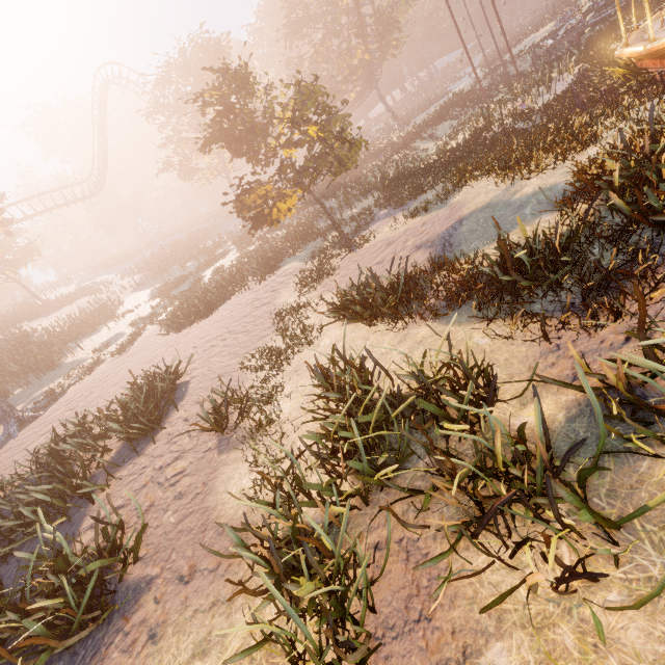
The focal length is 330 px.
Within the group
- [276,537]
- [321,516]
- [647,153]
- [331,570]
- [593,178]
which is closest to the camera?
[331,570]

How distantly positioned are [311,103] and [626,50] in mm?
11844

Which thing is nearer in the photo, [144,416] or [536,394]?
[536,394]

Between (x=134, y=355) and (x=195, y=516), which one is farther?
(x=134, y=355)

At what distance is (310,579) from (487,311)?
4.84 meters

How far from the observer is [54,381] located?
19.5 meters

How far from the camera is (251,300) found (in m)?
15.3

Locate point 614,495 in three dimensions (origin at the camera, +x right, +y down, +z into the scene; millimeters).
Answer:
(2573, 1483, 3033)

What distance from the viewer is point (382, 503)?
14.3ft

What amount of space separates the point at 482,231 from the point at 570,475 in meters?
6.69

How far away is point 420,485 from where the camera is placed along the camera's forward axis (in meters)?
4.25

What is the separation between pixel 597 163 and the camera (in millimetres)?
7020

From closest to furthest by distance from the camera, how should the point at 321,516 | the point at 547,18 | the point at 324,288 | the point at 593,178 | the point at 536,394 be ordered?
the point at 536,394, the point at 321,516, the point at 593,178, the point at 324,288, the point at 547,18

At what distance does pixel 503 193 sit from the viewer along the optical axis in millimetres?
9438

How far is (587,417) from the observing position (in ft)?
12.0

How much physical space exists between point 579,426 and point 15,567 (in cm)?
1070

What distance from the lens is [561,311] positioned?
5.00m

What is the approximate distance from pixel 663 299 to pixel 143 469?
9754 millimetres

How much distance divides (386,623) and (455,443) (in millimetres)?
2120

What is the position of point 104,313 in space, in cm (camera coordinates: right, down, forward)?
(-1864, -157, 2717)

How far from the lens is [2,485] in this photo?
10.6 m

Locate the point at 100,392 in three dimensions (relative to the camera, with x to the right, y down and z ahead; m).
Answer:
(-10.12, 2.60, 14.49)

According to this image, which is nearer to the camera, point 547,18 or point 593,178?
point 593,178
